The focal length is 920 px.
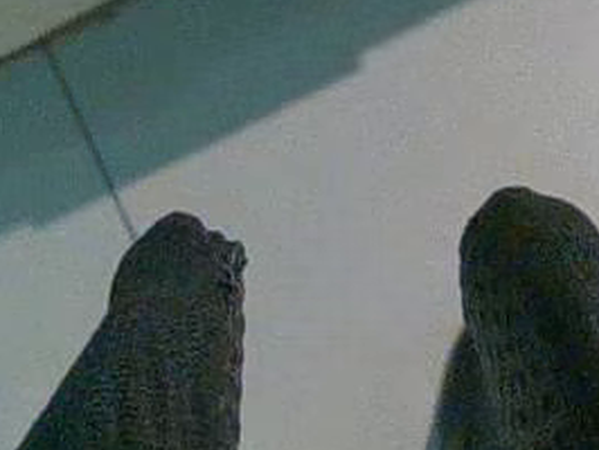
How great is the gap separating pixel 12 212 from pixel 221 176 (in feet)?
0.530

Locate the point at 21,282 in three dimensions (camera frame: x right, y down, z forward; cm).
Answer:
(-20.7, 4.3, 67.3)

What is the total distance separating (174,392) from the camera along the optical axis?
2.72 inches

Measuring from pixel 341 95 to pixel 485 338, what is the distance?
0.578 metres

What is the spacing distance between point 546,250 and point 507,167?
583 millimetres

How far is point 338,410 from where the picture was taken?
25.28 inches

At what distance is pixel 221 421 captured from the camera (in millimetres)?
73

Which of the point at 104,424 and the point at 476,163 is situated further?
the point at 476,163

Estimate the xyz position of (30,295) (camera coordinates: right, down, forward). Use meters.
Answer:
(-0.200, 0.053, 0.671)

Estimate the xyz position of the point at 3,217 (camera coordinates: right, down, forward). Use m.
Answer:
(-0.223, -0.006, 0.679)

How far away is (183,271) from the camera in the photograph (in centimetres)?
8.3

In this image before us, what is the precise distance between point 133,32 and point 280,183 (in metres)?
0.162

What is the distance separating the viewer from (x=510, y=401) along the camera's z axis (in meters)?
0.086

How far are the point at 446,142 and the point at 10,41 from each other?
1.021 feet

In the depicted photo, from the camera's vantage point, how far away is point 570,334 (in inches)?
2.89

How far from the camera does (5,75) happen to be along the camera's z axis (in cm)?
68.8

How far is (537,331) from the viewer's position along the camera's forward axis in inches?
3.10

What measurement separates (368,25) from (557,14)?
13.8 cm

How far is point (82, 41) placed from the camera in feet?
2.242
